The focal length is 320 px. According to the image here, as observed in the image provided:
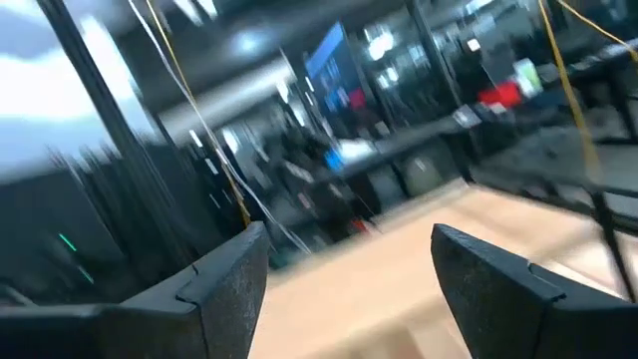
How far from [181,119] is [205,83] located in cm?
47.4

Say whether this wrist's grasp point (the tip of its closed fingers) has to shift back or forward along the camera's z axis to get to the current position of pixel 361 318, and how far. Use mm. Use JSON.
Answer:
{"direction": "forward", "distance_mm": 153}

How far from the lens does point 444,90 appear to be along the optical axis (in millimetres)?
3587

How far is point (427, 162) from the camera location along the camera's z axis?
2.97 m

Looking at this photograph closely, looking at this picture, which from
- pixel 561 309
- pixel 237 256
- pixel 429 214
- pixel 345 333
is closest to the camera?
pixel 561 309

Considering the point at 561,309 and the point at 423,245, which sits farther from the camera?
the point at 423,245

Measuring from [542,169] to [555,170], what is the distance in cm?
15.3

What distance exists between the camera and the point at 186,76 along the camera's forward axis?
11.108ft

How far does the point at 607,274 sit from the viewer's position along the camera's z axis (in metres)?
0.39

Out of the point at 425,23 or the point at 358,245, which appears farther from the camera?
the point at 425,23

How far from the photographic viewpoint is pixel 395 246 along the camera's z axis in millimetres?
370

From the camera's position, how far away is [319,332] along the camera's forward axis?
10.61 inches

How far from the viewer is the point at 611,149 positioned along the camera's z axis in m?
2.77

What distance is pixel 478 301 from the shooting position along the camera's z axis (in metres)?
0.08

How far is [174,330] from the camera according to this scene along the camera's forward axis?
0.166 ft

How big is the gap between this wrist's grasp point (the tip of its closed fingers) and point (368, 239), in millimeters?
344

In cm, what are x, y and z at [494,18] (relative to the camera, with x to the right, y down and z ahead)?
(182.9, -174.1, 345.3)

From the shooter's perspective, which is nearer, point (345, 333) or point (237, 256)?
point (237, 256)

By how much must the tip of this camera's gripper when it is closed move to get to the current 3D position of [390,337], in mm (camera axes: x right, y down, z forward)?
(37, 96, 124)

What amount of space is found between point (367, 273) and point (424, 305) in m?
0.10

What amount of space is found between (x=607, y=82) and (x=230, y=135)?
3.51 m

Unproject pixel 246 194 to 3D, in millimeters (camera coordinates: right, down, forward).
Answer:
(-814, 155, 3357)

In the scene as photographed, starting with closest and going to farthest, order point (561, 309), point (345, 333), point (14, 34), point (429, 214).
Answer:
point (561, 309) < point (345, 333) < point (429, 214) < point (14, 34)

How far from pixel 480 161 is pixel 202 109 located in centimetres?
307.5

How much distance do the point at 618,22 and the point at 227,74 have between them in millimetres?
3933

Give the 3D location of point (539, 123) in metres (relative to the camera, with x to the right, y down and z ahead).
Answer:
(2.255, -0.597, 3.370)

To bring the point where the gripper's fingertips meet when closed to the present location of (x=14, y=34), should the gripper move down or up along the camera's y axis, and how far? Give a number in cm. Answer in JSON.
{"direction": "up", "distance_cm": 89.6}
